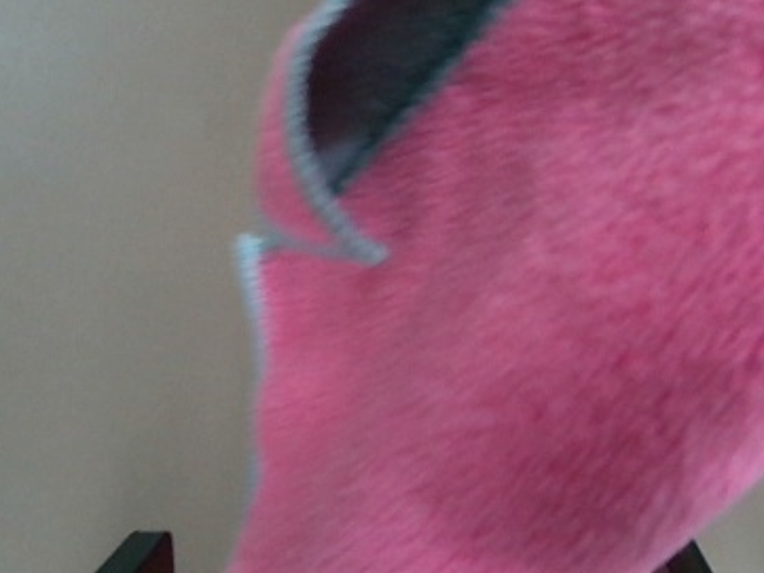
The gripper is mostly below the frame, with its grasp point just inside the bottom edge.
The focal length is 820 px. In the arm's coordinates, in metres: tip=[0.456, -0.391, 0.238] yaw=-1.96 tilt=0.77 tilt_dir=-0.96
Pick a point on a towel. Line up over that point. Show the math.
Towel: at (671, 275)
Spot straight below the gripper: (416, 553)
Offset right in the picture ≈ 0.007 m
Offset up in the picture ≈ 0.028 m
Picture right, in the arm's axes = (cos(yaw), sin(yaw)) = (cos(-1.96), sin(-1.96)) = (-0.379, -0.925)
Picture up, in the arm's axes = (-sin(yaw), cos(yaw)) = (0.925, -0.379)
Move = offset right × picture right + offset up × picture up = 0.007 × (-0.379, -0.925) + 0.028 × (0.925, -0.379) = (0.023, -0.017) m
Target = tip + move = (0.456, -0.391) + (0.023, -0.017) = (0.479, -0.408) m
Distance to move = √(0.023² + (-0.017)²) = 0.029 m
Lined up before the move (within 0.02 m)? 0.029 ≥ 0.02, so no
